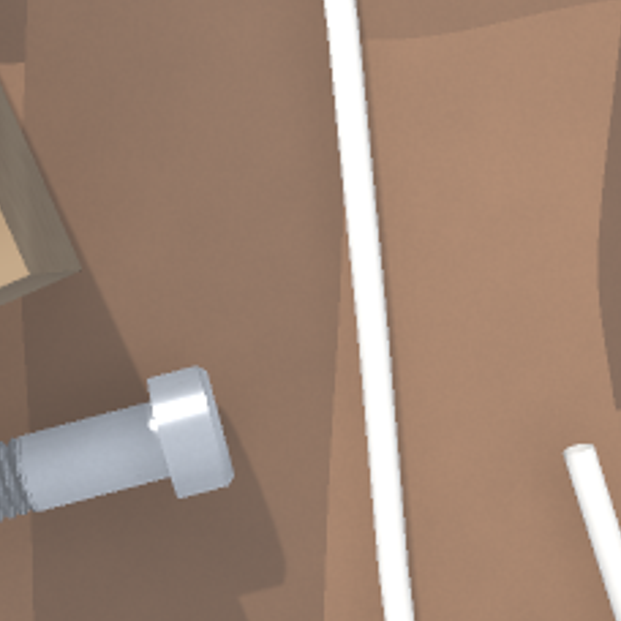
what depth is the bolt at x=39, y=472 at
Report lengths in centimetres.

approx. 14.5 cm

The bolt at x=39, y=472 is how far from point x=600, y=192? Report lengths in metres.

approx. 0.097 m

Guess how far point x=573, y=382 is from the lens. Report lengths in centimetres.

approx. 17.1 cm

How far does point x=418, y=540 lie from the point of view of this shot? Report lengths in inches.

approx. 6.6 in

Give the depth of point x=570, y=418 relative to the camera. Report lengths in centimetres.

approx. 17.1 cm

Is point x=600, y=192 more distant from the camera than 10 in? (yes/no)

no

